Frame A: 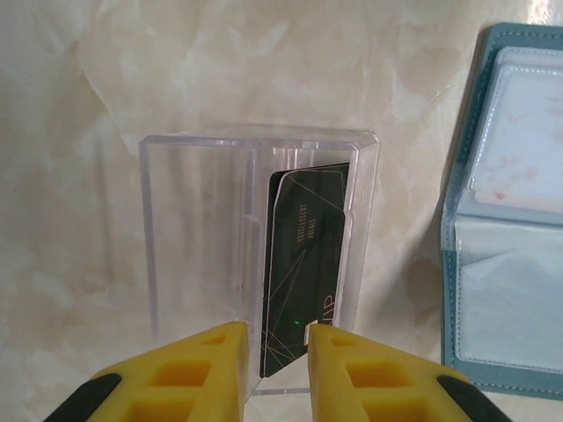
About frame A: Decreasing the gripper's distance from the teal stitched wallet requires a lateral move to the right.
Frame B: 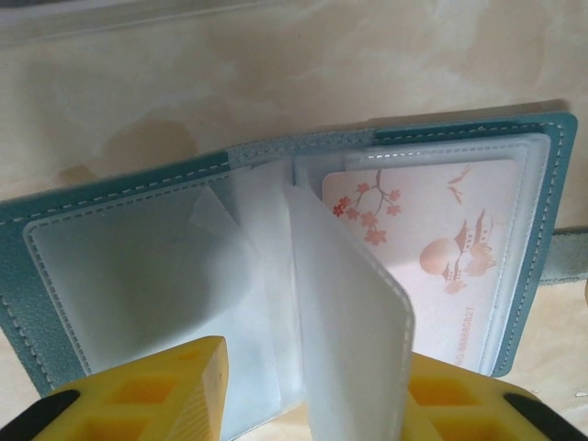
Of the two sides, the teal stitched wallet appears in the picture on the left.
